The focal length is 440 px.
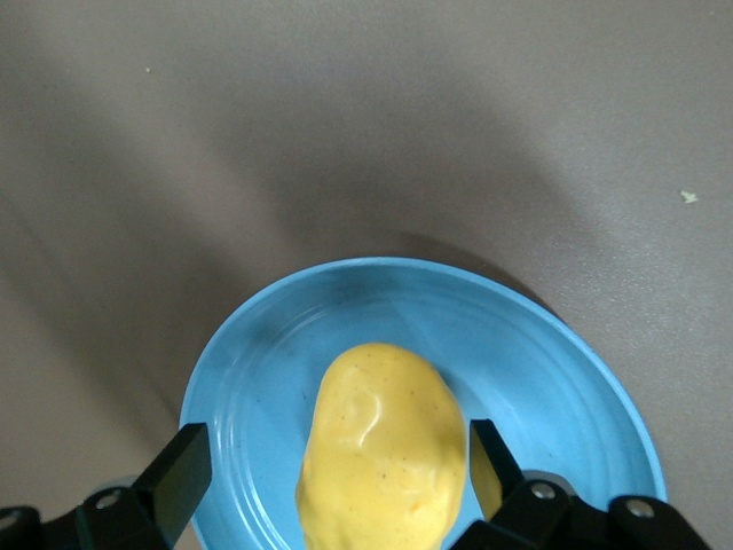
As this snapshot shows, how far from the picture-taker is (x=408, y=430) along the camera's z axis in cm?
14.1

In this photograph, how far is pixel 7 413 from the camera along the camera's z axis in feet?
0.860

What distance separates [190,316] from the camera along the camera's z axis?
0.215 m

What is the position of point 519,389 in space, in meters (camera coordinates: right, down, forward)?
(0.058, 0.043, 0.170)

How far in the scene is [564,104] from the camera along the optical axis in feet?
0.517

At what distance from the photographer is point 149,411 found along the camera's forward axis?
0.759 ft

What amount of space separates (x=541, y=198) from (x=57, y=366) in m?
0.264

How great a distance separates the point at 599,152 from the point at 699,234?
44 millimetres

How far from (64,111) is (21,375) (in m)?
0.152

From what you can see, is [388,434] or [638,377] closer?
[388,434]

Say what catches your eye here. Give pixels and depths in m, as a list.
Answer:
- flat light-blue plate [550,356]: 0.161 m
- lumpy yellow potato [380,450]: 0.139 m

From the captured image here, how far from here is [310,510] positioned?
15.0cm

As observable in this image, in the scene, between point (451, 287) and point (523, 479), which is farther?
point (451, 287)

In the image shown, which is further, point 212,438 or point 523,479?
point 212,438

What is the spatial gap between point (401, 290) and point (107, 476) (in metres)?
0.206

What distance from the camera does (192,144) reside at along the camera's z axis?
203 millimetres

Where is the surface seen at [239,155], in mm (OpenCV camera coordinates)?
(-58, -54, 196)

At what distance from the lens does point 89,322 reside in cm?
23.4
